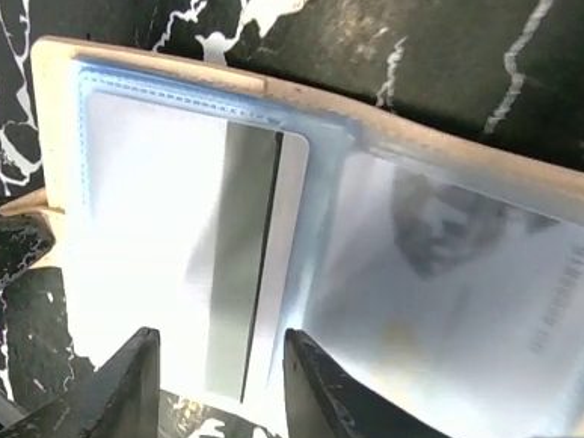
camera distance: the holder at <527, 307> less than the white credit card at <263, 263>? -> yes
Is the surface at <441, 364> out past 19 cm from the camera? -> no
